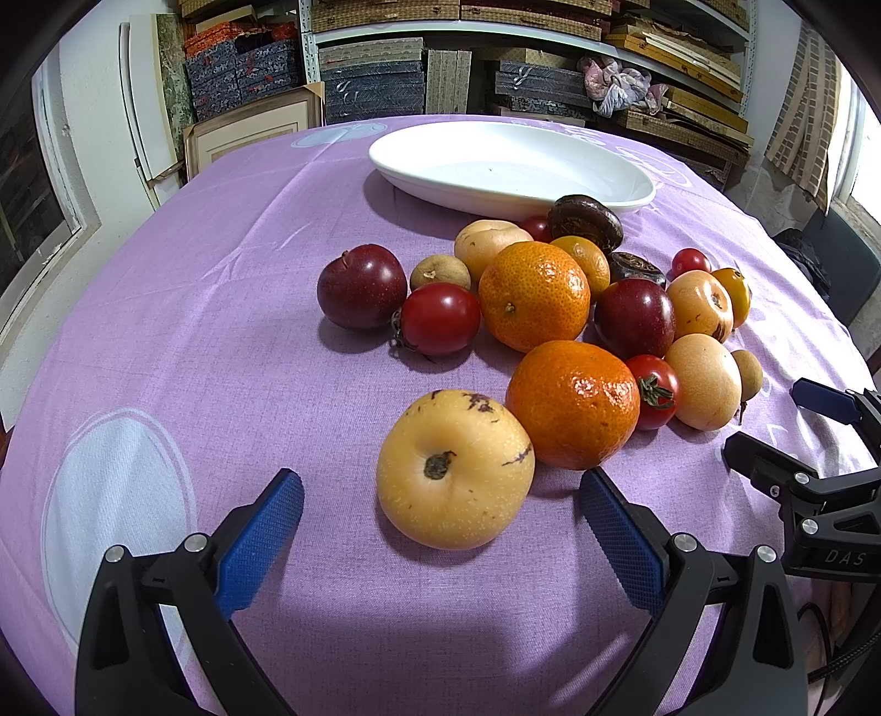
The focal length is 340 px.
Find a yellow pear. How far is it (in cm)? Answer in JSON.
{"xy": [455, 468], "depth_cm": 8.5}
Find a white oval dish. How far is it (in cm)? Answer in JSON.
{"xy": [512, 166], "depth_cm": 29.3}
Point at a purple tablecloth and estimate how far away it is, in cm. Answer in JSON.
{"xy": [221, 386], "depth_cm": 14.3}
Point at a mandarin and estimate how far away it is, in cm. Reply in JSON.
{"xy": [573, 402], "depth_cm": 9.2}
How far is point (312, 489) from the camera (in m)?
0.115
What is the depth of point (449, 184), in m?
0.181
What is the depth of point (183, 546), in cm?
6.0
